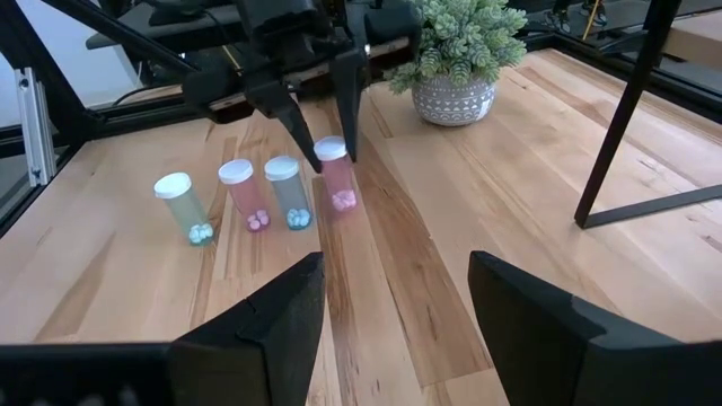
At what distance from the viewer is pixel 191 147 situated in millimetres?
466

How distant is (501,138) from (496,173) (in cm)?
6.6

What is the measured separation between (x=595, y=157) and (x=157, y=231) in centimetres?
41.7

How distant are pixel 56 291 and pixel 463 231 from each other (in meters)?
0.33

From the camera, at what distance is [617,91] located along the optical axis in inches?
17.33

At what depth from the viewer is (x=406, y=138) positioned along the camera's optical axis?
0.42 m

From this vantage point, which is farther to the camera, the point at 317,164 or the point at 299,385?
the point at 317,164

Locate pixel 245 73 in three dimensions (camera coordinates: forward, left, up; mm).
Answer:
(275, 93, 98)

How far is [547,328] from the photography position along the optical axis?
68 millimetres

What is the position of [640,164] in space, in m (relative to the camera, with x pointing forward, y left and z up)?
(0.328, -0.245, 0.036)

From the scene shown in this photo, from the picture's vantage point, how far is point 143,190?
39.9 cm

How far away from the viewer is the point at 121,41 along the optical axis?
1.522 ft

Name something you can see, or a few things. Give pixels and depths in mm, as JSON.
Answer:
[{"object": "bushy green plant", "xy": [458, 41], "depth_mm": 339}, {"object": "pink bottle", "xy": [336, 185], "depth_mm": 311}]

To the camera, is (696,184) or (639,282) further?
(696,184)

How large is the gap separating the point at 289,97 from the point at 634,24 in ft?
11.92

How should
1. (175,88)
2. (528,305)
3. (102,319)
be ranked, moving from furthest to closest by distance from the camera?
(175,88) > (102,319) > (528,305)

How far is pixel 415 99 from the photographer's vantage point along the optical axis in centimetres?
41.8

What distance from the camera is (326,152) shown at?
292 millimetres
